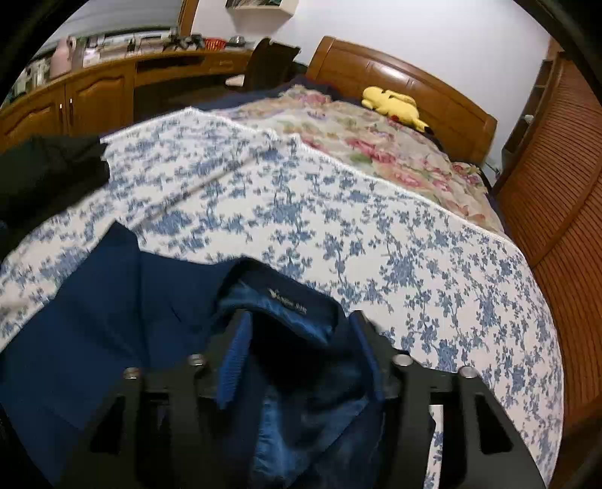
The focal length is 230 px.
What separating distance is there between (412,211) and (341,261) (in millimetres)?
275

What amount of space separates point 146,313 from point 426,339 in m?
0.35

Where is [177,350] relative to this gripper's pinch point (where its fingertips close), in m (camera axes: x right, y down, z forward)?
(-0.115, 0.051, 0.058)

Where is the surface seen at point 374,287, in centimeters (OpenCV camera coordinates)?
(10.9, 4.5, 32.8)

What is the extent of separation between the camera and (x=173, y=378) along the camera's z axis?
0.06 meters

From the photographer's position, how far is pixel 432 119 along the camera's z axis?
1.14 metres

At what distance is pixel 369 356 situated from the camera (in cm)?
8.2

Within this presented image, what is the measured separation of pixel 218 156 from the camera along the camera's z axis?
44.8cm

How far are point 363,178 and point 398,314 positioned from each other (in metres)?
0.37

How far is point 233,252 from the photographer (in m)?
0.30

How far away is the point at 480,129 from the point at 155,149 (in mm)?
1776

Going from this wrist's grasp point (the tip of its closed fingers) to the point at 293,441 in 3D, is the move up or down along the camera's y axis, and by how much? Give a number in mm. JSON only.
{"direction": "down", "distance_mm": 133}

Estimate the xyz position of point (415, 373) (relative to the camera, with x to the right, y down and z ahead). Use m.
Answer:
(0.040, 0.040, 0.067)

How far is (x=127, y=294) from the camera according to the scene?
0.20m

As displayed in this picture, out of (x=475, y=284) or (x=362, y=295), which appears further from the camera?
(x=475, y=284)

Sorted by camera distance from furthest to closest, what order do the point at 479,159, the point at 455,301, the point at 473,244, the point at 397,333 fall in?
the point at 479,159, the point at 473,244, the point at 455,301, the point at 397,333

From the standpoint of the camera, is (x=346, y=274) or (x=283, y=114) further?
(x=283, y=114)

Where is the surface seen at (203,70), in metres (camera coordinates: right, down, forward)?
(-0.586, -1.141, 1.014)

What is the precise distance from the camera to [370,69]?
1134 mm

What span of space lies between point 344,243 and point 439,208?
36.2 cm

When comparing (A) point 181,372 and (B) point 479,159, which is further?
(B) point 479,159

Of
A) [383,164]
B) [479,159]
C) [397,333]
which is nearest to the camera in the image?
[397,333]

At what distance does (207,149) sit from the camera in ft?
1.52

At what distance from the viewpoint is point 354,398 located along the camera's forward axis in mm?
195

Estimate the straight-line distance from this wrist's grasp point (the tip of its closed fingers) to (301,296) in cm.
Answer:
12.7

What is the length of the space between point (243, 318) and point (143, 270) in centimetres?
19.3

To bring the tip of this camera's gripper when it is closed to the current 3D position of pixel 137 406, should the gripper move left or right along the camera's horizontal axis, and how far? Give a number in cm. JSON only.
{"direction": "left", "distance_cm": 5.1}
